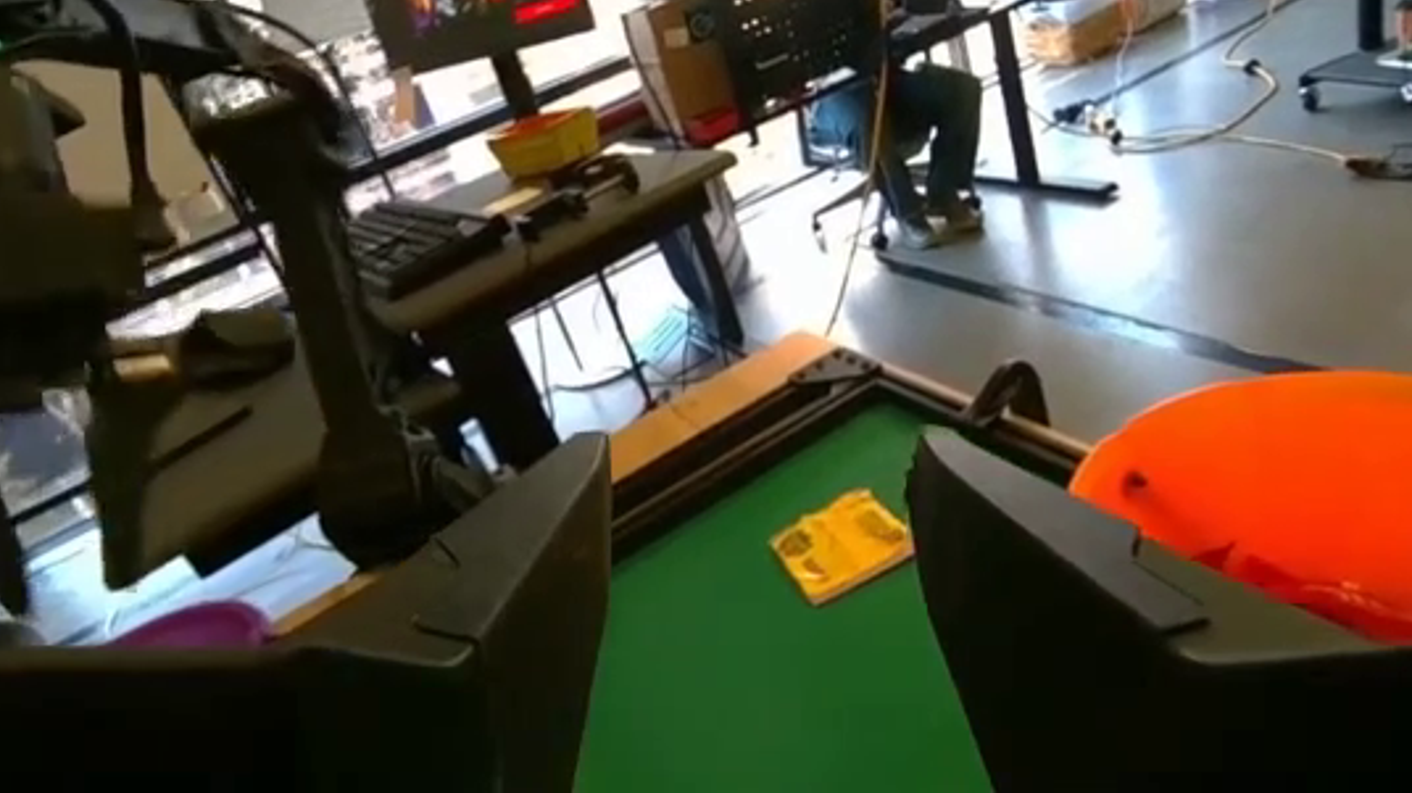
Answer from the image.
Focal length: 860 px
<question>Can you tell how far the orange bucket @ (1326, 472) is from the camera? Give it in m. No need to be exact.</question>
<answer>0.36 metres.</answer>
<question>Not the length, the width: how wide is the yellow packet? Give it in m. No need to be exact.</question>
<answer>0.08 metres.</answer>
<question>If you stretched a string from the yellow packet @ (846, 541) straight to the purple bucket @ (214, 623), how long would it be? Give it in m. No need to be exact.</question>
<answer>0.39 metres.</answer>
